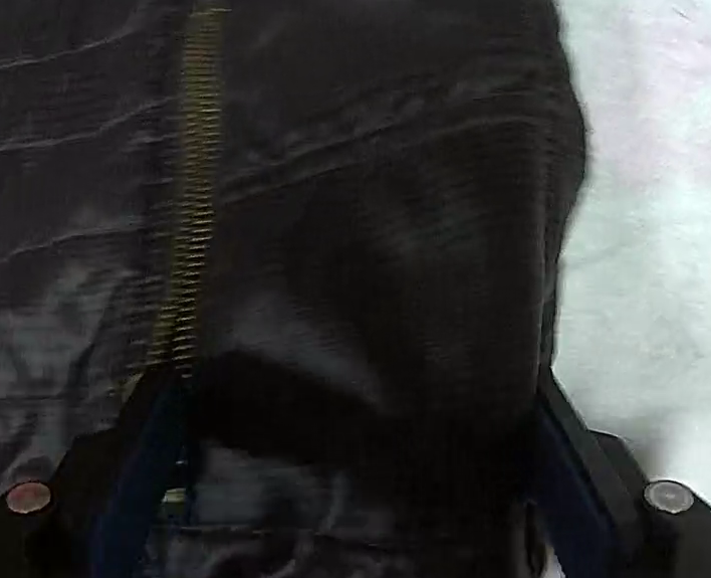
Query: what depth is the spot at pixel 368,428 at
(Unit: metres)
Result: 0.106 m.
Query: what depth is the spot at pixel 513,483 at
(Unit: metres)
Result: 0.103 m.
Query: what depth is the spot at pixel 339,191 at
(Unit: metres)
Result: 0.120 m.
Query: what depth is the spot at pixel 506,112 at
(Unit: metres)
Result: 0.117 m.
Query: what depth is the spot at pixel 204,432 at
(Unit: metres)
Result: 0.114 m.
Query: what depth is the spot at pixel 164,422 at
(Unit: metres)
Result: 0.099 m.
